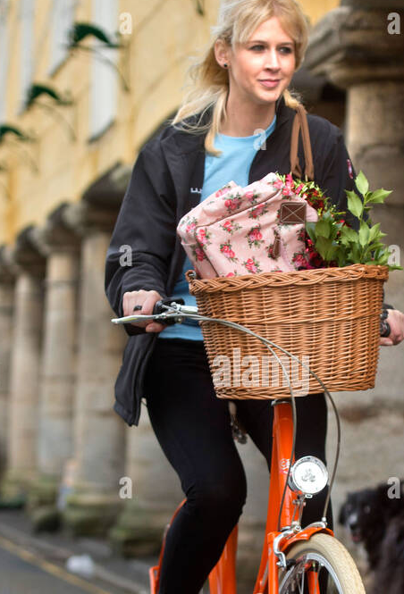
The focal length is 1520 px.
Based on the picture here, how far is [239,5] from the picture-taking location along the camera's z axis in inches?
153

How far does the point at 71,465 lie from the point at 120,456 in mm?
968

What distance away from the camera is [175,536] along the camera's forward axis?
12.8 ft

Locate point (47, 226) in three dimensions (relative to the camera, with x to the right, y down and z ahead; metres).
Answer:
(-1.81, -0.82, 18.06)

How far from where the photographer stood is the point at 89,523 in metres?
14.9

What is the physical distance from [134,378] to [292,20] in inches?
38.8

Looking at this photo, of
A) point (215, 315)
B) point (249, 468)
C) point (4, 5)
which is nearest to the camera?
point (215, 315)

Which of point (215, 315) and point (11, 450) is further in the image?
point (11, 450)

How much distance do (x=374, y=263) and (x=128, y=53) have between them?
11037 millimetres

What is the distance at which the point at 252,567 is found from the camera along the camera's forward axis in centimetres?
944

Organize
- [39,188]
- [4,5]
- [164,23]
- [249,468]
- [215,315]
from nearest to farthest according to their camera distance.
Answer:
[215,315]
[249,468]
[164,23]
[39,188]
[4,5]

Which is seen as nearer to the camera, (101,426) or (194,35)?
(194,35)

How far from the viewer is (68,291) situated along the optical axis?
17819 millimetres

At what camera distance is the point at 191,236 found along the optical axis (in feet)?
11.7

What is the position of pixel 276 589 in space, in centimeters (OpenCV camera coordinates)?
(18, 69, 356)

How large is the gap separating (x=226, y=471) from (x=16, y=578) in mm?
7453

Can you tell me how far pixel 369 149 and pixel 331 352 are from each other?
510 cm

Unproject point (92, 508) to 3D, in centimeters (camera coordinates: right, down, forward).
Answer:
(-109, 210, 1503)

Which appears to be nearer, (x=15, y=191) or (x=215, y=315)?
(x=215, y=315)

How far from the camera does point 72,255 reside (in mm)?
18007

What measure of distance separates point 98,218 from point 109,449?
236 centimetres

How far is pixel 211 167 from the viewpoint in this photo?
157 inches

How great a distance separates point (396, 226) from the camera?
27.2 feet
